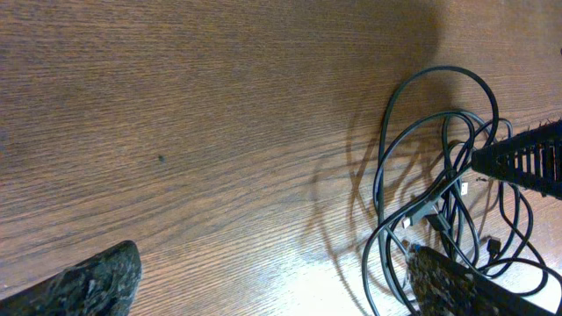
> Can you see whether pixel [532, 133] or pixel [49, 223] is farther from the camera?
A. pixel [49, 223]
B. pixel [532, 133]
B
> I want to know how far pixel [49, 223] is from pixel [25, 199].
0.6 inches
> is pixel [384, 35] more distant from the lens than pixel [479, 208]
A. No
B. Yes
A
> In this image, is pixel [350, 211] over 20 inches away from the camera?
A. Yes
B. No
B
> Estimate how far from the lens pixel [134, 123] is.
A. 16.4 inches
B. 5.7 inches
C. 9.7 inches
B
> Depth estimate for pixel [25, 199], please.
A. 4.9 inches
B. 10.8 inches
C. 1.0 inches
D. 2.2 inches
A
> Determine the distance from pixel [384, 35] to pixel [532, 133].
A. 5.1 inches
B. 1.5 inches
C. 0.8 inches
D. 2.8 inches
A
